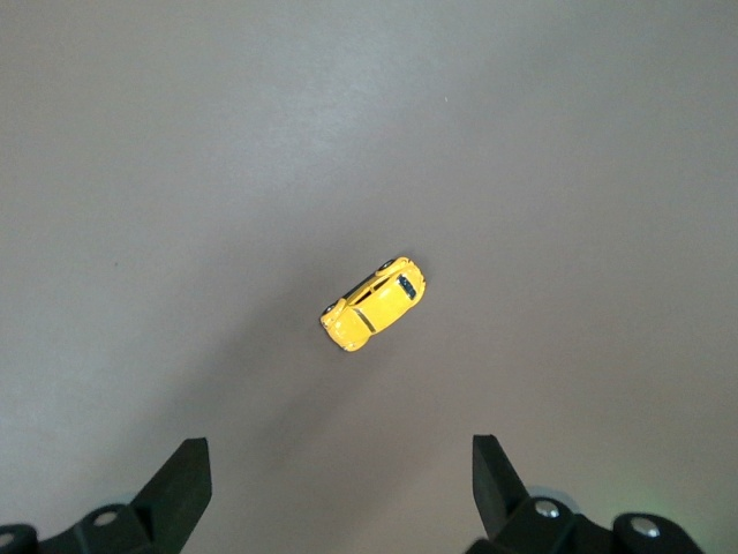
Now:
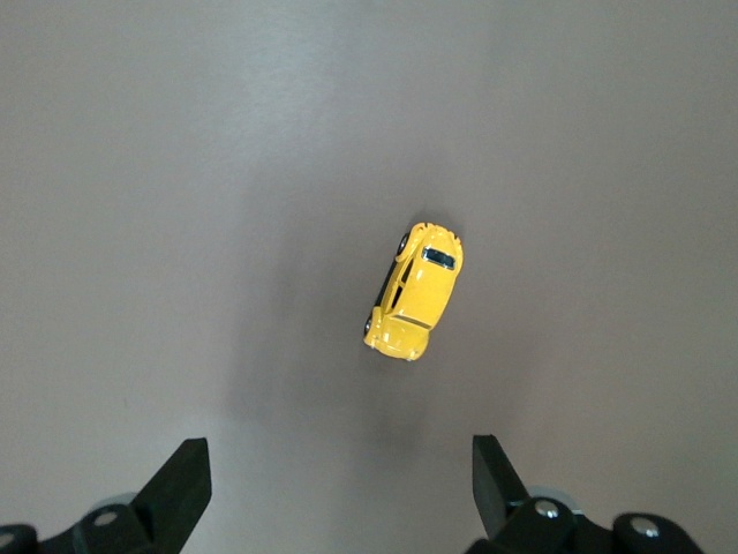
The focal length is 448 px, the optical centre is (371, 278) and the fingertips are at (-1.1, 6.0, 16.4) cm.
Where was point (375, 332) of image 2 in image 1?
[332, 316]
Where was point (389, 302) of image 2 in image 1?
[355, 299]
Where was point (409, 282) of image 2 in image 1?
[377, 293]
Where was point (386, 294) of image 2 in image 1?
[356, 293]
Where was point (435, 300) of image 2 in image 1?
[388, 314]
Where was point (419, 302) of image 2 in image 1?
[377, 309]
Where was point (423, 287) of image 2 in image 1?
[385, 301]
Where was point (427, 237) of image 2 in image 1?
[405, 268]
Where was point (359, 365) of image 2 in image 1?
[306, 335]
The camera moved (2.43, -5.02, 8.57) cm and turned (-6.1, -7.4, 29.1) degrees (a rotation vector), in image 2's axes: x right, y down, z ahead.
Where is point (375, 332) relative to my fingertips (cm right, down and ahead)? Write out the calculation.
Match in image 1: (332, 316)
Lens distortion: small
Corrected for the turn = (332, 316) rotated by (6.1, 7.4, -29.1) degrees = (399, 270)
Parallax in y = 270 - 332 = -62 px
Pixels from centre = 270 - 278 = -8 px
Depth = (focal length * move down - pixels from centre * move ahead) / parallax = (448 * (-5.02) - (-8) * 8.57) / (-62) = (-2248.96 - (-68.56)) / (-62) = -2180.4 / (-62) = 35.2 cm
Right of the camera = (x - centre x) * depth / focal length = (375 - 371) * 35.2 / 448 = 0.3 cm
Down from the camera = (y - centre y) * depth / focal length = (332 - 278) * 35.2 / 448 = 4.2 cm
From the fingertips = (right, down, depth) - fingertips = (0.3, 4.2, 35.2) - (-1.1, 6.0, 16.4) = (1.4, -1.8, 18.8) cm
Between the fingers? no
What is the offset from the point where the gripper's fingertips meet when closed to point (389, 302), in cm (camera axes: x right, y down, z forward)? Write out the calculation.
Match in image 1: (355, 299)
Lens distortion: small
Corrected for the turn = (355, 299) rotated by (6.1, 7.4, -29.1) degrees = (411, 244)
Parallax in y = 244 - 302 = -58 px
Pixels from centre = 244 - 278 = -34 px
Depth = (focal length * move down - pixels from centre * move ahead) / parallax = (448 * (-5.02) - (-34) * 8.57) / (-58) = (-2248.96 - (-291.38)) / (-58) = -1957.58 / (-58) = 33.8 cm
Right of the camera = (x - centre x) * depth / focal length = (389 - 371) * 33.8 / 448 = 1.4 cm
Down from the camera = (y - centre y) * depth / focal length = (302 - 278) * 33.8 / 448 = 1.8 cm
From the fingertips = (right, down, depth) - fingertips = (1.4, 1.8, 33.8) - (-1.1, 6.0, 16.4) = (2.5, -4.2, 17.4) cm
Between the fingers? no
